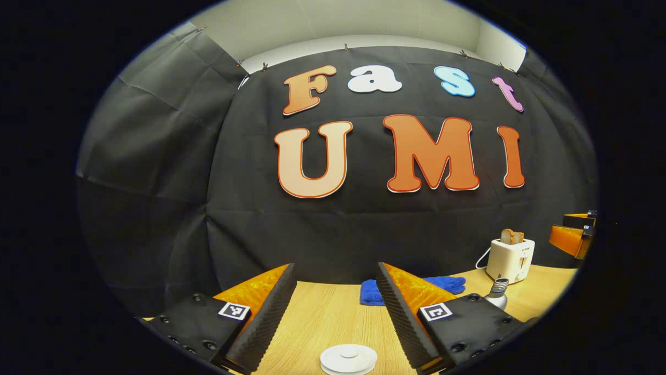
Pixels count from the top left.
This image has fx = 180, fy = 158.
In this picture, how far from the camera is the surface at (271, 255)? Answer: ~25.4 in
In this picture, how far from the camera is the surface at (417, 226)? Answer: ~21.4 in
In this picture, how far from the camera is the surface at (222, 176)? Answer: ~26.2 in
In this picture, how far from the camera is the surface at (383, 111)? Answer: ~23.6 in
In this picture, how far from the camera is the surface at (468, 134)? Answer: ~19.5 in
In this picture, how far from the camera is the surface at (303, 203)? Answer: ~25.5 in
